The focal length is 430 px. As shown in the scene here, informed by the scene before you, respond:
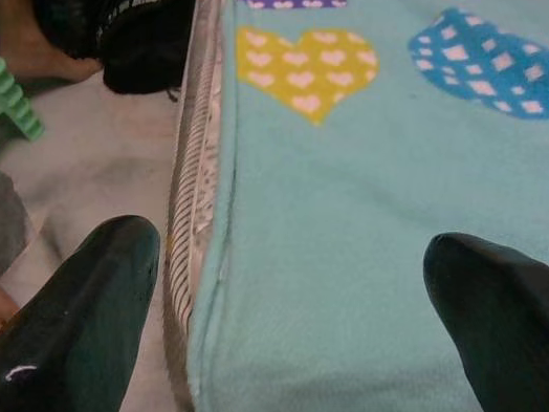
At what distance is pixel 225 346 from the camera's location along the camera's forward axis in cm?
19.3

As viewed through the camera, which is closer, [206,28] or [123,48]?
[206,28]

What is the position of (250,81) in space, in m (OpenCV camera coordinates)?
(-0.018, -0.093, 0.319)

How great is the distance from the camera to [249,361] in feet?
0.622

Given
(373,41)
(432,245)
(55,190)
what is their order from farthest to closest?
(55,190) > (373,41) > (432,245)

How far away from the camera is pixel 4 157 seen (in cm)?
84.9

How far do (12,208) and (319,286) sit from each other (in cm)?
77.4

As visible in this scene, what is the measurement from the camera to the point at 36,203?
789 mm

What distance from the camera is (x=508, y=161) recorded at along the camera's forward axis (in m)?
0.267

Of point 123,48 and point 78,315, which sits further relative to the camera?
point 123,48

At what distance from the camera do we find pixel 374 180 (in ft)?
0.843

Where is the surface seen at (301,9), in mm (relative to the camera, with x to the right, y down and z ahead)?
(24, -179, 390)

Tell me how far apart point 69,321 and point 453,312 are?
7.6cm

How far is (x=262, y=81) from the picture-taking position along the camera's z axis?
1.045ft

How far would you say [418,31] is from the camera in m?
0.363

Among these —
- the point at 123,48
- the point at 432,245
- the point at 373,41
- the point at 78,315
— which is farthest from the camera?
the point at 123,48

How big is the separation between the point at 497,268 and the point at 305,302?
13.7 centimetres

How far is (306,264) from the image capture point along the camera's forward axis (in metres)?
0.220

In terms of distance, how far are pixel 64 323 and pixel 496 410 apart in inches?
2.97

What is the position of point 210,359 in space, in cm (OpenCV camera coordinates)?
(-3.0, 7.0, 19.1)

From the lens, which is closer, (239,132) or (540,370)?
(540,370)

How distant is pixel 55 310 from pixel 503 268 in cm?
7.5

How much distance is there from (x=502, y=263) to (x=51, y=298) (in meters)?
0.077
